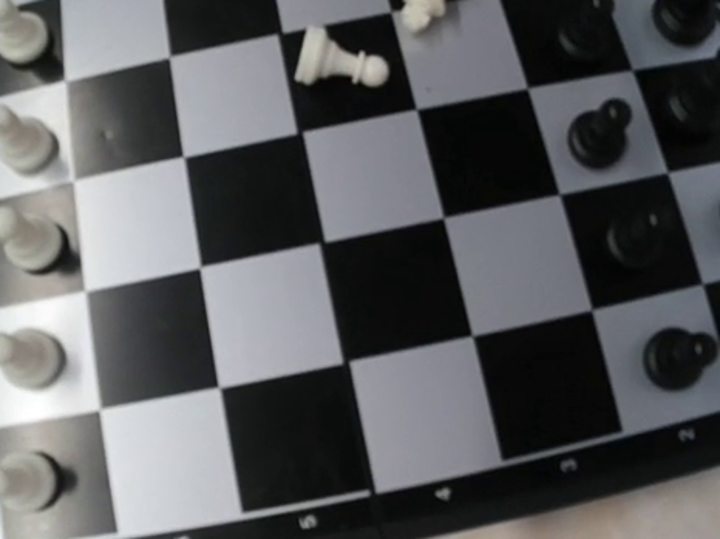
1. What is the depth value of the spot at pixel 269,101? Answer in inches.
8
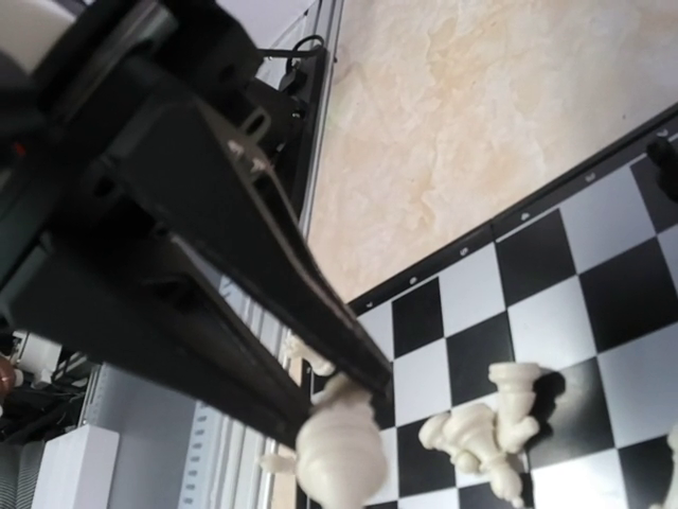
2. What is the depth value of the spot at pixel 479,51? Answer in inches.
12
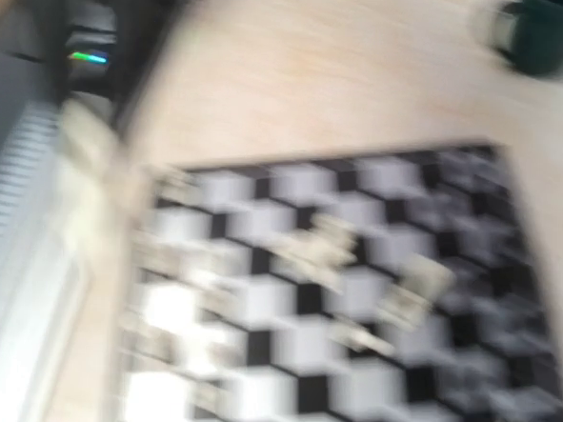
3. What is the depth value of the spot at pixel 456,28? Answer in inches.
19
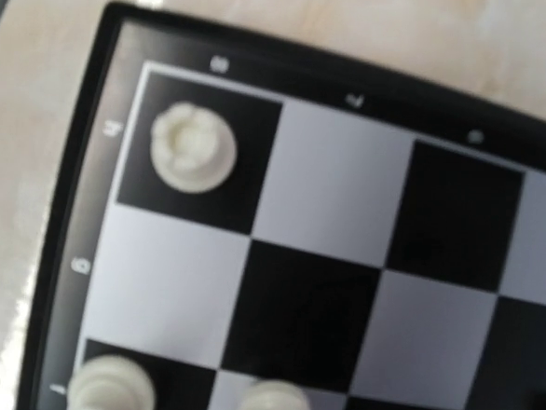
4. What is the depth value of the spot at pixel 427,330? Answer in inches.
4
